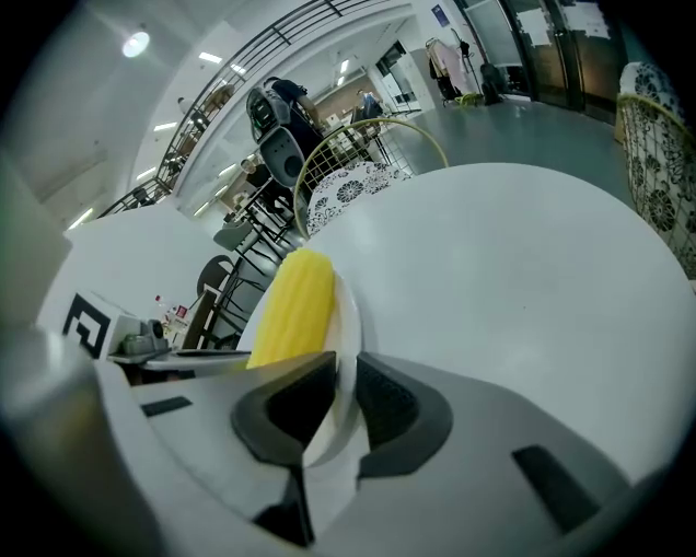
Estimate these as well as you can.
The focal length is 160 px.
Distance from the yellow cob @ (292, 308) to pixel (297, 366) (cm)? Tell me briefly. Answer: The distance is about 5 cm.
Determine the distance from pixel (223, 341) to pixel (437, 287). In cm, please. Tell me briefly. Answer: It's about 141 cm.
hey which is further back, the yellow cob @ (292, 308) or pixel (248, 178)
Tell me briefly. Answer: pixel (248, 178)
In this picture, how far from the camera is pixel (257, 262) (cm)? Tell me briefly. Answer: I'd estimate 258 cm.
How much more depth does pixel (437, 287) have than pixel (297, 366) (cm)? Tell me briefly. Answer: 4 cm, approximately.
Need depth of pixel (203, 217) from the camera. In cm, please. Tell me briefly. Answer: 345 cm from the camera.
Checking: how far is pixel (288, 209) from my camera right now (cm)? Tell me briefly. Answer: I'd estimate 266 cm.
